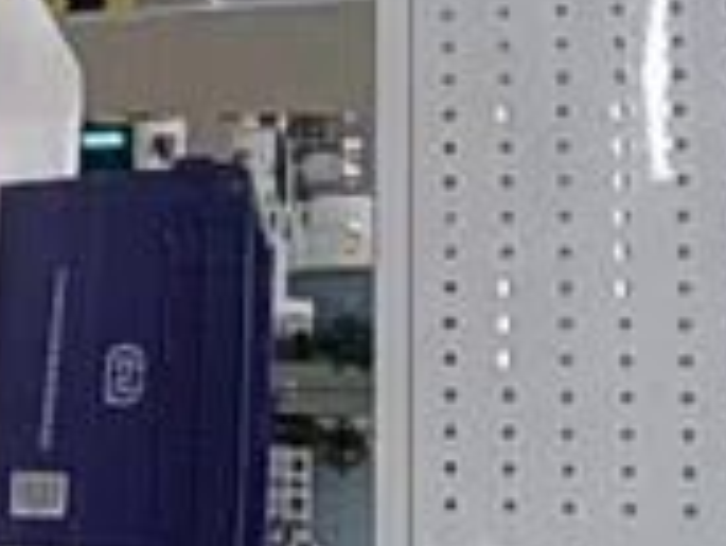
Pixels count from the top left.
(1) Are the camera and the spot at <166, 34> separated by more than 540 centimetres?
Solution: No
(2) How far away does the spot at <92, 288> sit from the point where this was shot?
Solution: Looks like 133 centimetres.
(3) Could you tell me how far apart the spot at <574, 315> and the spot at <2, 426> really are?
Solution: Roughly 98 centimetres in a straight line.
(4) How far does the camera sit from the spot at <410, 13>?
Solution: That's 54 centimetres.
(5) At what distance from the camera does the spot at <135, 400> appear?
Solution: Somewhere near 129 centimetres.
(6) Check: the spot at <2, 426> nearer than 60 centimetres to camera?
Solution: No
